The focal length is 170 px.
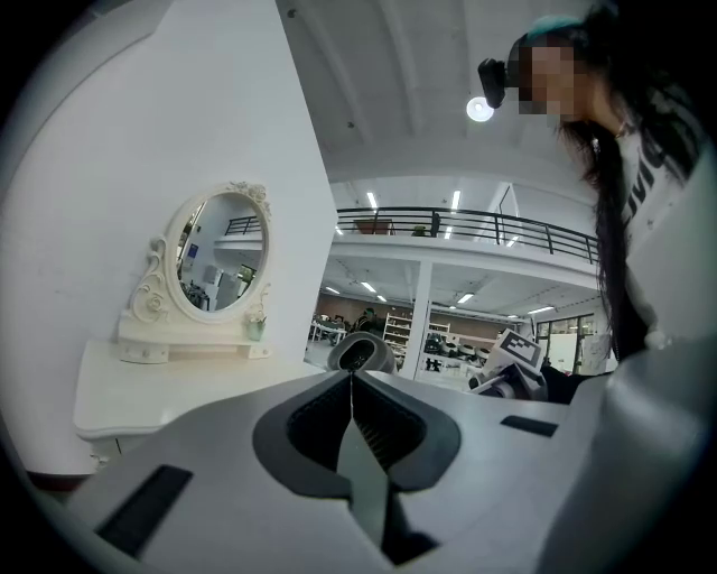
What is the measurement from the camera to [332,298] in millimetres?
6368

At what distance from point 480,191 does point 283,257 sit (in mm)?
5302

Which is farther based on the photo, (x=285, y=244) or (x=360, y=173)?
(x=360, y=173)

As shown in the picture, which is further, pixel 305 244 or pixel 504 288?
pixel 504 288

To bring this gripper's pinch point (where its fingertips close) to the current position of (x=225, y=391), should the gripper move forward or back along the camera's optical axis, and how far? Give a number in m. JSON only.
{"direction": "forward", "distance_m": 0.280}

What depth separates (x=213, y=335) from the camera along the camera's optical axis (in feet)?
2.02

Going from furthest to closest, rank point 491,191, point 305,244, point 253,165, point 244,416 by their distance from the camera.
point 491,191 → point 305,244 → point 253,165 → point 244,416

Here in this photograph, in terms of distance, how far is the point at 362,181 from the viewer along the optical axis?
175.93 inches

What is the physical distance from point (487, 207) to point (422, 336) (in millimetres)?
4478

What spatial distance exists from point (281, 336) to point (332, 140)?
4.87 metres

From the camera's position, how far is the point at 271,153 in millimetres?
730

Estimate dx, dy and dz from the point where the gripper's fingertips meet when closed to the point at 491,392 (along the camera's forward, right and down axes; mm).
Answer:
(19, 132, 56)

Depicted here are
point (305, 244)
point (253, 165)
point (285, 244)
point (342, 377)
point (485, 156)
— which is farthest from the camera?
point (485, 156)

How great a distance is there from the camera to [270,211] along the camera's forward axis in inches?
32.23

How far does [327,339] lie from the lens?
597.0 centimetres

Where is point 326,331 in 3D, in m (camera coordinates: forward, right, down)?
(5.965, -1.059, 1.614)

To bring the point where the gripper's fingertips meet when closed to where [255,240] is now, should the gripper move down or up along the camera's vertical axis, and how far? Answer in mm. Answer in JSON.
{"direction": "up", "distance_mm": 303}

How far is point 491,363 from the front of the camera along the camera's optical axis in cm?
17.0

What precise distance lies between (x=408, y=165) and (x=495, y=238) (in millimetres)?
2783

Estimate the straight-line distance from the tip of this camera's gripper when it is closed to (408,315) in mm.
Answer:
6086

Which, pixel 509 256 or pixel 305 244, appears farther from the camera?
pixel 509 256

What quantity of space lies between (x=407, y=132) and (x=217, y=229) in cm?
456.6

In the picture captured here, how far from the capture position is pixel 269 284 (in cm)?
90.7

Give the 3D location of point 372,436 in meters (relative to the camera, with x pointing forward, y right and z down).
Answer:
(0.079, 0.010, 0.087)

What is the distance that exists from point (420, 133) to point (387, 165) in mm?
1160

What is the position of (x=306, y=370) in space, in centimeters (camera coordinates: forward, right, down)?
(83.4, -26.5, 44.9)

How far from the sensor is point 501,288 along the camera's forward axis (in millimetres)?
3138
